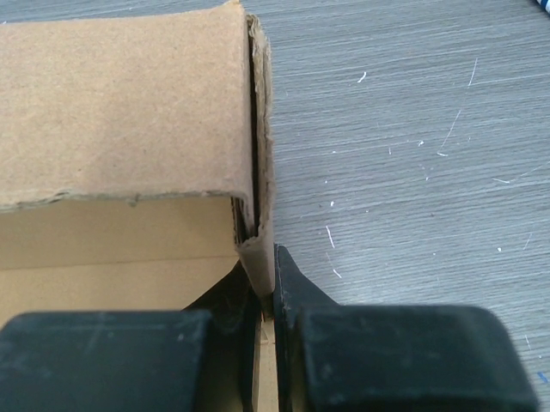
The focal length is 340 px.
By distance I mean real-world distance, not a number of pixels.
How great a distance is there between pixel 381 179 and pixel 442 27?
0.504 ft

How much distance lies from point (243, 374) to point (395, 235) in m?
0.20

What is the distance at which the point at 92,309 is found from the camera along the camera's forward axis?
0.767 ft

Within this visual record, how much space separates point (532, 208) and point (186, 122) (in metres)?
0.28

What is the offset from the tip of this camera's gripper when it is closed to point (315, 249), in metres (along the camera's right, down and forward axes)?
(0.035, 0.011, 0.094)

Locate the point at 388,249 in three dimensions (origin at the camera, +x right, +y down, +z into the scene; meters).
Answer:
(0.086, 0.028, 0.243)

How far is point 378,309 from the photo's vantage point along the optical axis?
35 mm

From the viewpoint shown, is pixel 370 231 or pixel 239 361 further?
pixel 370 231

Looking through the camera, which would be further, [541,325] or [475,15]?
[475,15]

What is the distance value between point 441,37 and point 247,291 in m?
0.30

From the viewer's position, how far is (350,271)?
240 millimetres

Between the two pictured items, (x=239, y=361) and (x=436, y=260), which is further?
(x=436, y=260)

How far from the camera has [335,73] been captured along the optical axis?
0.28m

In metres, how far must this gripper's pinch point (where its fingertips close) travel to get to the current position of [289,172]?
0.12

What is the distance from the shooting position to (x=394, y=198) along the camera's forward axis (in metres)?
0.25

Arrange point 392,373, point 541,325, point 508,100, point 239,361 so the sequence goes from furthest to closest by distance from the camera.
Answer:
point 508,100 → point 541,325 → point 239,361 → point 392,373

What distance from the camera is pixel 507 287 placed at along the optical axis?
0.23 m

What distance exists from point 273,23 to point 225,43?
0.24 m

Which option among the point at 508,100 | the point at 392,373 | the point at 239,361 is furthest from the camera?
the point at 508,100

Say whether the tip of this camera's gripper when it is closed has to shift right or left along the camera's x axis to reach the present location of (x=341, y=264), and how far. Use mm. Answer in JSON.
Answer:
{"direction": "right", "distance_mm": 53}

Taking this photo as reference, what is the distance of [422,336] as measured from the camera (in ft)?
0.11

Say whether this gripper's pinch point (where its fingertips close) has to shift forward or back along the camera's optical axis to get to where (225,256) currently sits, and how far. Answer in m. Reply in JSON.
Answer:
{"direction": "forward", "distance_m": 0.087}

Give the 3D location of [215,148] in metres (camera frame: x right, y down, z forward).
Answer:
(-0.011, -0.013, 0.069)

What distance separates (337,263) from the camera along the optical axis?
0.24 meters

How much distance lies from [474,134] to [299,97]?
142 mm

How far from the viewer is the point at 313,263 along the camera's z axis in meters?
0.24

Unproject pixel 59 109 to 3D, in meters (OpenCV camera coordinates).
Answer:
(-0.047, -0.023, 0.075)
